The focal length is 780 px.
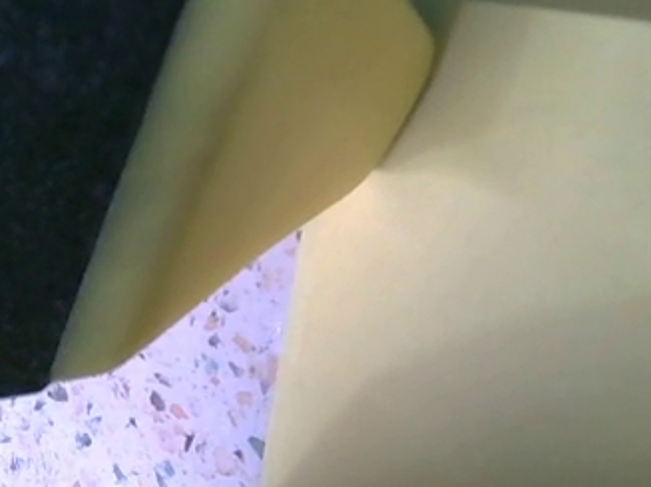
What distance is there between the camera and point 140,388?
0.327 ft

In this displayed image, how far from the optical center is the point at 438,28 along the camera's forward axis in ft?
0.24

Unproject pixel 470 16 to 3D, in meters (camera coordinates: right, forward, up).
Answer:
(0.012, 0.071, 0.019)

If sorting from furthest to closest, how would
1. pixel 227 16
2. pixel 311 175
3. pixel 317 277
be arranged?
1. pixel 317 277
2. pixel 311 175
3. pixel 227 16

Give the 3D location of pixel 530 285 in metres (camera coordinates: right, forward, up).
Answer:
(0.018, 0.072, -0.004)

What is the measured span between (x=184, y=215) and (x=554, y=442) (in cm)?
4.4

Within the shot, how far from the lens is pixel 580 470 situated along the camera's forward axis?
7.2cm

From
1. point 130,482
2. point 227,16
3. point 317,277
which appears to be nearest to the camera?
point 227,16

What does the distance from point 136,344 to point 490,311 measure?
0.04 m

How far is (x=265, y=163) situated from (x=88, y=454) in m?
0.07

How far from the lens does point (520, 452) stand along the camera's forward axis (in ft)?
0.24

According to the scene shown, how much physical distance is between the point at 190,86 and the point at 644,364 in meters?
0.05

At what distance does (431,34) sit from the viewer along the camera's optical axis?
0.07 m

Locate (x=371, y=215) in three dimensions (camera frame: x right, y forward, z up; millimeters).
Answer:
(4, 79, 3)

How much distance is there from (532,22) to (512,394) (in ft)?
0.11

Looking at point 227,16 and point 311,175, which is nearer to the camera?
point 227,16

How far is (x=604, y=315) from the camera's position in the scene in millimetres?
69

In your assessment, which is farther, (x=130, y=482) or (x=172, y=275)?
(x=130, y=482)

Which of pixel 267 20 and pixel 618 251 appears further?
pixel 618 251

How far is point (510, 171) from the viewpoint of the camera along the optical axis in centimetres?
7.1

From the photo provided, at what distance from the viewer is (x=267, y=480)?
90 millimetres

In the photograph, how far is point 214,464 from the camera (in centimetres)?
9.4
